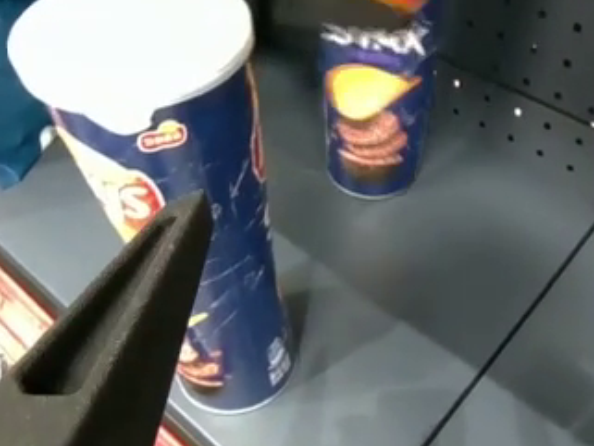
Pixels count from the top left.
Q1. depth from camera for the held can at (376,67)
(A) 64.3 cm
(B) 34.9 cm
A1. (B) 34.9 cm

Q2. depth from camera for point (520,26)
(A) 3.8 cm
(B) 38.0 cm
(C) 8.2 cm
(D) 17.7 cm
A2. (B) 38.0 cm

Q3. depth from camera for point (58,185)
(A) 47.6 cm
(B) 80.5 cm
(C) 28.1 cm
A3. (A) 47.6 cm

